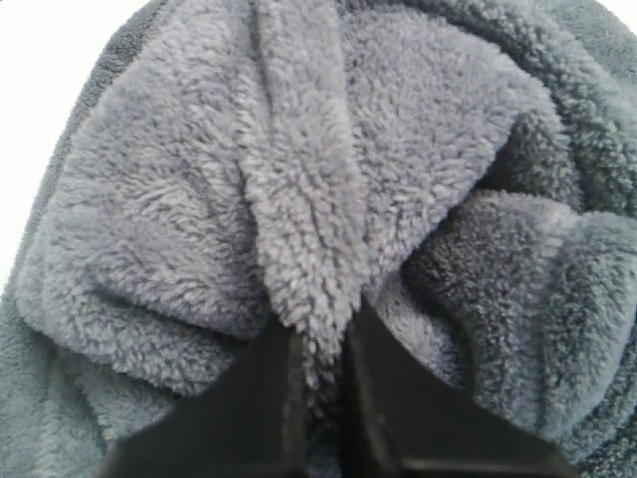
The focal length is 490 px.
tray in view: nope
towel position in the image: (x=308, y=249)
